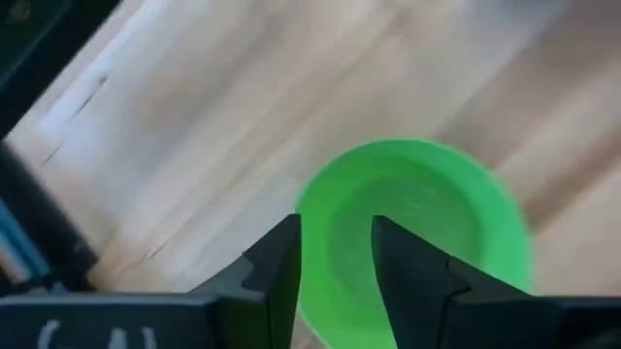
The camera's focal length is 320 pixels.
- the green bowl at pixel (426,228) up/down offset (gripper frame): 5.2 cm down
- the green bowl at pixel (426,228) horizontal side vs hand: Right
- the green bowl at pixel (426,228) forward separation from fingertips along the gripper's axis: 9.6 cm
